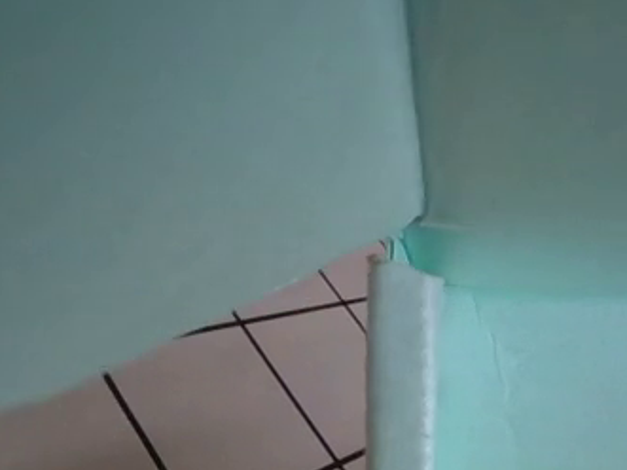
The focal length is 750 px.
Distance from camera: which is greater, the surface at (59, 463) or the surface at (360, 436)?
The more distant is the surface at (360, 436).
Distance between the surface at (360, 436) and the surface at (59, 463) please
approx 17.5 centimeters
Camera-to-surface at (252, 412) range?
It's about 39.0 centimeters away.
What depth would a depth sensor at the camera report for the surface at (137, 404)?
Estimated at 35.3 centimeters.
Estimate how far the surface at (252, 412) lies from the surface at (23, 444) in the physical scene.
It comes to 12.0 centimeters.
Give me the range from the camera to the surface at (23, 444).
Approximately 30.6 centimeters.
